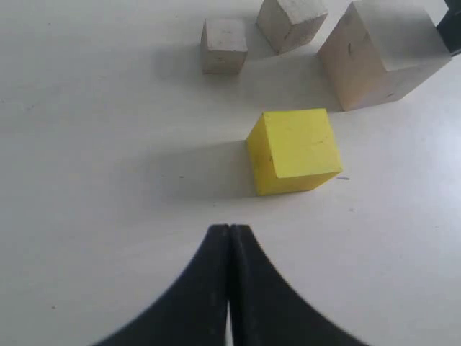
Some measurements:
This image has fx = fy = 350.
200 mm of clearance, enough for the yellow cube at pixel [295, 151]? yes
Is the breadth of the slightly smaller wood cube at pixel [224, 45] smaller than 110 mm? yes
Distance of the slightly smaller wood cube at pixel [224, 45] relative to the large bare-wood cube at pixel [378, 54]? 142 mm
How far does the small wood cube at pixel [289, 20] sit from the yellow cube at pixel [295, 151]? 149 mm
